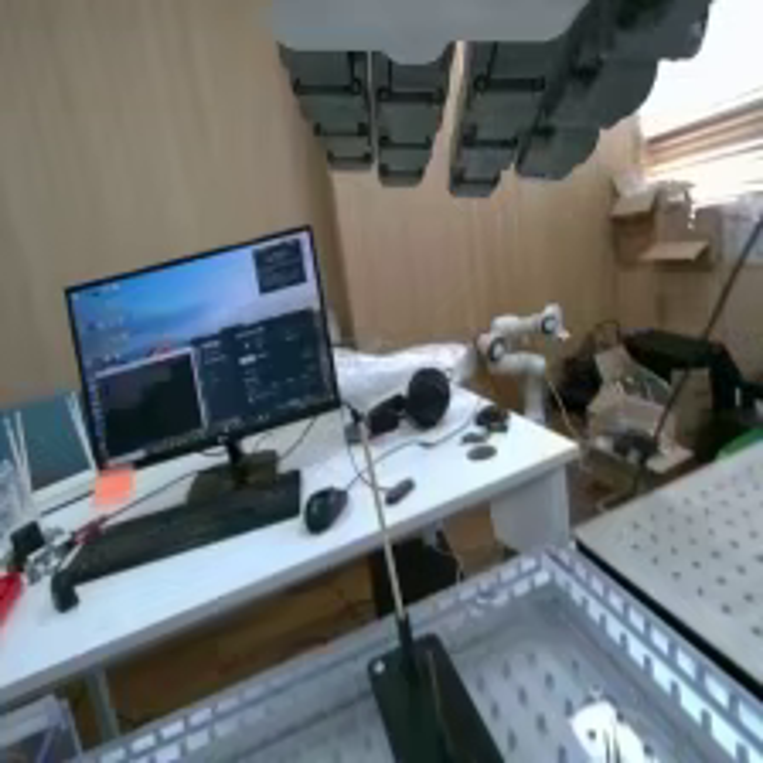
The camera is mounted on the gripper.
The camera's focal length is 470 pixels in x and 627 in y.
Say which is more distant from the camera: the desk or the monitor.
monitor
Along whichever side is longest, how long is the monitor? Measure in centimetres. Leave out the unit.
52.0
